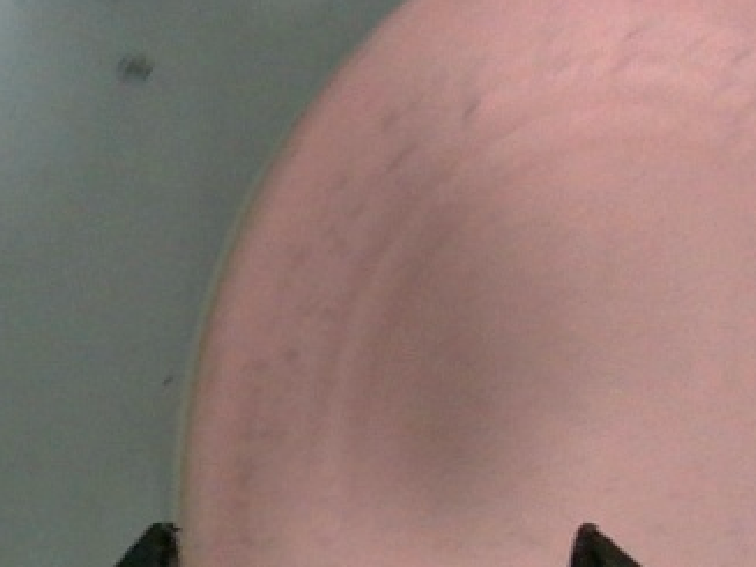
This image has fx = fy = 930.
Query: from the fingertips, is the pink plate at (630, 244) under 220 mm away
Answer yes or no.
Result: yes
